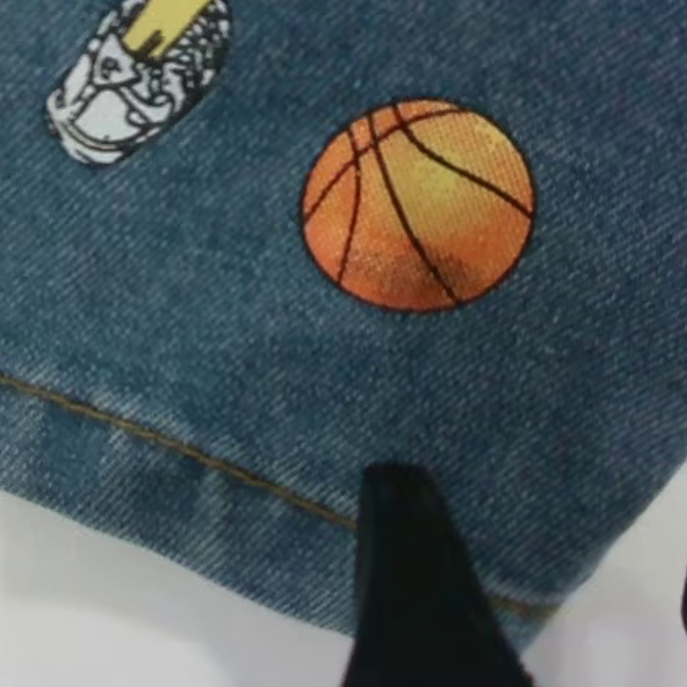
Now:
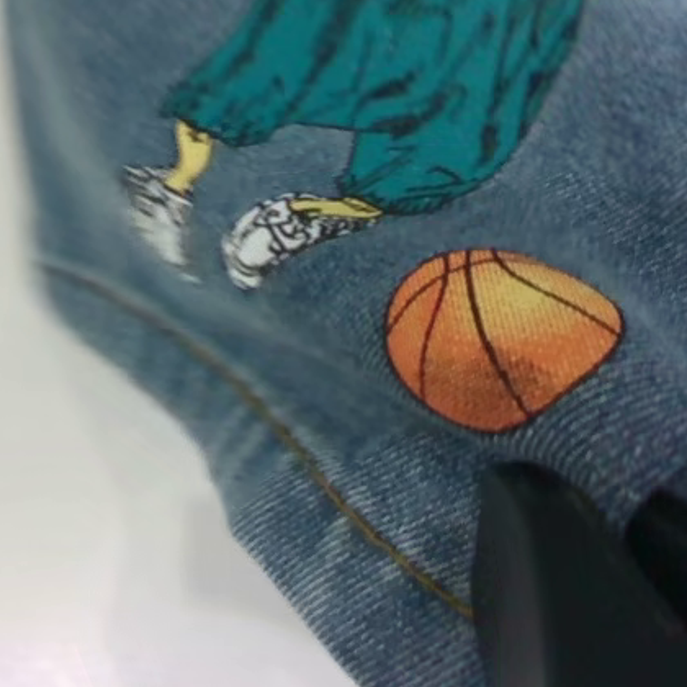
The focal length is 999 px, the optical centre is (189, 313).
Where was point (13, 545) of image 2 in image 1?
out of view
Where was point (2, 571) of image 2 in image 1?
out of view
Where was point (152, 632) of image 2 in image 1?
out of view
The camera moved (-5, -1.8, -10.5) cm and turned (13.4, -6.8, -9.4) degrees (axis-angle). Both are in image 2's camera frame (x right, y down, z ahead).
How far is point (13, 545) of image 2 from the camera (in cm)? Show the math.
Match in image 1: out of view, so can't triangulate
Estimated depth ≈ 27.0 cm
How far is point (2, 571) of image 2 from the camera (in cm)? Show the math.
Match in image 1: out of view, so can't triangulate
Estimated depth ≈ 27.2 cm
